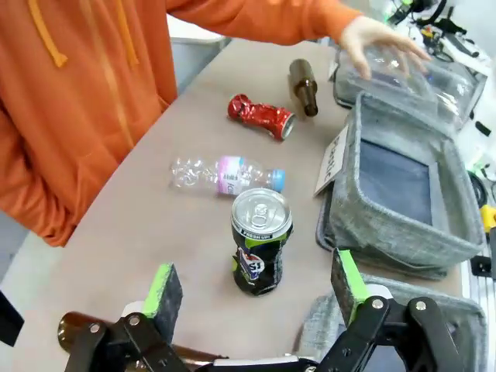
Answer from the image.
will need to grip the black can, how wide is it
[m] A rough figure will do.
0.05
